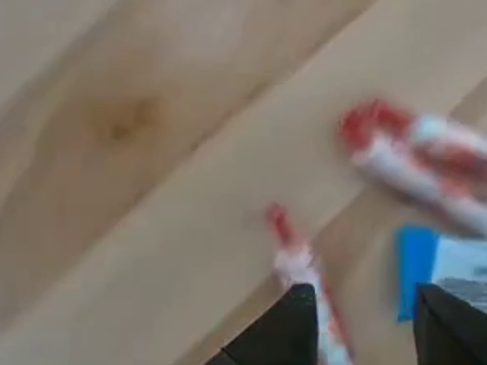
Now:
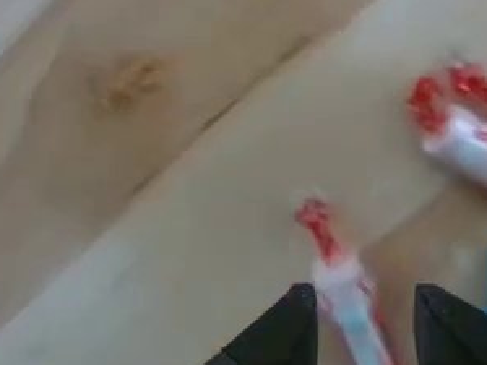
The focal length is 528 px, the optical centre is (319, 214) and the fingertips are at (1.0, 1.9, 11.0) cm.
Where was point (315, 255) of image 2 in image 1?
[276, 245]
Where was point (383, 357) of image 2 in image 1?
[330, 318]
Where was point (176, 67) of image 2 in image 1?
[166, 106]
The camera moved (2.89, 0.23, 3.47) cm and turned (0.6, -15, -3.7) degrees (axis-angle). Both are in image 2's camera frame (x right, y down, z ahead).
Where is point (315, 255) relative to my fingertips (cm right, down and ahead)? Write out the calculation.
Same point in image 1: (276, 245)
Lens distortion: small
With the camera's turn undone = (276, 245) rotated by (-0.6, 15, 3.7) degrees = (413, 253)
Shift in x = 413 − 315 = 98 px
Pixels from centre = 413 − 319 = 94 px
Depth = (focal length × move right − pixels from centre × move ahead) / shift = (528 × 2.89 − 94 × 3.47) / 98 = (1525.92 − 326.18) / 98 = 1199.74 / 98 = 12.2 cm
Right of the camera = (x − centre x) × depth / focal length = (315 − 319) × 12.2 / 528 = -0.1 cm
Down from the camera = (y − centre y) × depth / focal length = (255 − 214) × 12.2 / 528 = 0.9 cm
Offset = (right, down, depth) − fingertips = (-0.1, 0.9, 12.2) − (1.0, 1.9, 11.0) = (-1.1, -1.0, 1.2) cm
Between the fingers? maybe
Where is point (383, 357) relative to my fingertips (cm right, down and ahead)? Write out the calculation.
Same point in image 1: (330, 318)
Lens distortion: small
With the camera's turn undone = (330, 318) rotated by (-0.6, 15, 3.7) degrees = (465, 333)
Shift in x = 465 − 383 = 82 px
Pixels from centre = 465 − 319 = 146 px
Depth = (focal length × move right − pixels from centre × move ahead) / shift = (528 × 2.89 − 146 × 3.47) / 82 = (1525.92 − 506.62) / 82 = 1019.3 / 82 = 12.4 cm
Right of the camera = (x − centre x) × depth / focal length = (383 − 319) × 12.4 / 528 = 1.5 cm
Down from the camera = (y − centre y) × depth / focal length = (357 − 214) × 12.4 / 528 = 3.4 cm
Offset = (right, down, depth) − fingertips = (1.5, 3.4, 12.4) − (1.0, 1.9, 11.0) = (0.5, 1.5, 1.4) cm
Between the fingers? no
